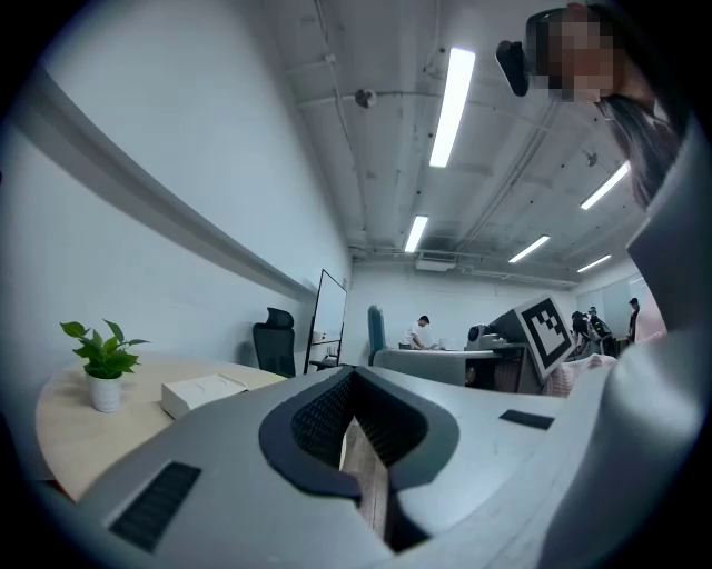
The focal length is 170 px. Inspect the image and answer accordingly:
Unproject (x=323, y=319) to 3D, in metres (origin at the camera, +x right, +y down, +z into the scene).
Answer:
(-0.378, 0.483, 2.019)

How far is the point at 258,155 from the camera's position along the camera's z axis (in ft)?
3.102

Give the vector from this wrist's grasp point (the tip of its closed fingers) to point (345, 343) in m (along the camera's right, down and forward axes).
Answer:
(-0.221, 1.564, 3.992)

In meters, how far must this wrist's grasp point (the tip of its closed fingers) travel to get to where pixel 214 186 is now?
1.100

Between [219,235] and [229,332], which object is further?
[229,332]

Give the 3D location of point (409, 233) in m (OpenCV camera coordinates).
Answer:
(1.007, -0.839, 2.867)

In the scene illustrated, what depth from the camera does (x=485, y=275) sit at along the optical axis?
4.119 metres

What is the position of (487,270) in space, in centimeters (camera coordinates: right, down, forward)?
(375.1, -27.8, 396.7)

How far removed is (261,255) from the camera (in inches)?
45.77

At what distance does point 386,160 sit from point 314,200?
1.196m

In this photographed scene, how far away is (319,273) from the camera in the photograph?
235.6cm

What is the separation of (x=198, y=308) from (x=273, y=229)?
80.5 cm

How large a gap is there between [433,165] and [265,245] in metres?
1.862

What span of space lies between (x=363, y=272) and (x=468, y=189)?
10.433ft

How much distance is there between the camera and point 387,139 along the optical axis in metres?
1.758

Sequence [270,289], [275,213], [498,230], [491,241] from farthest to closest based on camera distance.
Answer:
[491,241] → [498,230] → [270,289] → [275,213]

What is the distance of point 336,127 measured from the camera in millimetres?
1565

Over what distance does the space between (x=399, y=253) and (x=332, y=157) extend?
2813 mm

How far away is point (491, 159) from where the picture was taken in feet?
5.421

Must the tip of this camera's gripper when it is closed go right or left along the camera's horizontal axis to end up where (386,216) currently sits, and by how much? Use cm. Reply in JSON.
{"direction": "right", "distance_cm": 64.7}

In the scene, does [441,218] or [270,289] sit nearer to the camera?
[270,289]

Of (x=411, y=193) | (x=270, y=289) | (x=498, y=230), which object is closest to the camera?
(x=270, y=289)

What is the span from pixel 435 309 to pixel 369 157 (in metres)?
3.764

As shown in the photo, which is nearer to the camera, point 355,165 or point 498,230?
point 355,165

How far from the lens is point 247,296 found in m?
1.233

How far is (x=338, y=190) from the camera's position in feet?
8.284

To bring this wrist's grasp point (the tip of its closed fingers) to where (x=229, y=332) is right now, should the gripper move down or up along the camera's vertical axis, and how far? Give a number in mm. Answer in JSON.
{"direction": "down", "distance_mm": 337}
